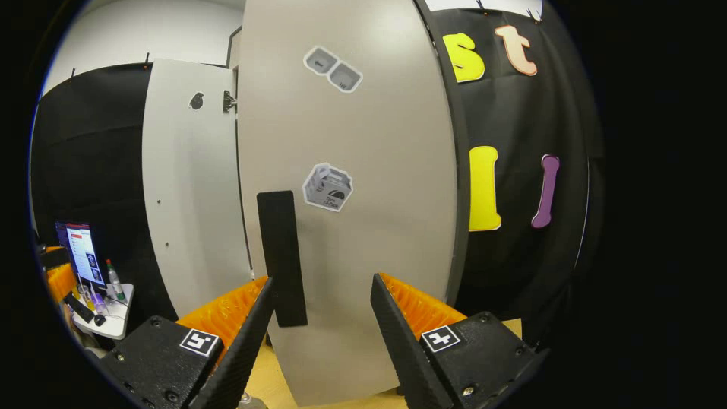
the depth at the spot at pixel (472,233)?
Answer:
The spot at pixel (472,233) is at a depth of 72.3 centimeters.
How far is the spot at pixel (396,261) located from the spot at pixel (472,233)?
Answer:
From the spot at pixel (396,261) to the spot at pixel (472,233) it is 55.5 centimeters.
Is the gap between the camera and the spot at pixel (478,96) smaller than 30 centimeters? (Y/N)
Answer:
N.
